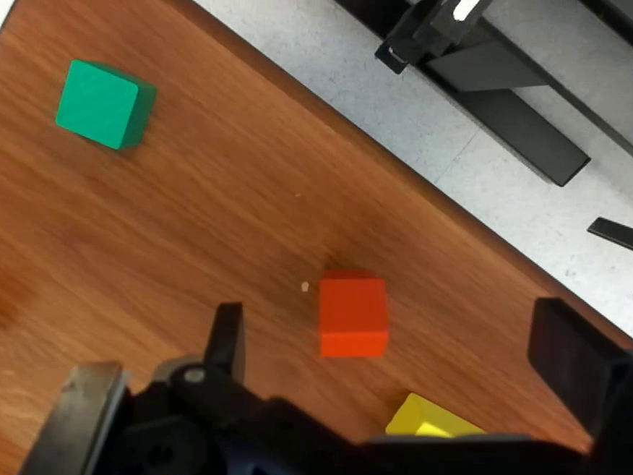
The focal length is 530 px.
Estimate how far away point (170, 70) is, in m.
0.252
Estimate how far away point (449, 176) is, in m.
1.056
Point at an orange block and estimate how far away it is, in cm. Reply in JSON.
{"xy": [352, 290], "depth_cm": 24.4}
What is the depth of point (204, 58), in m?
0.250
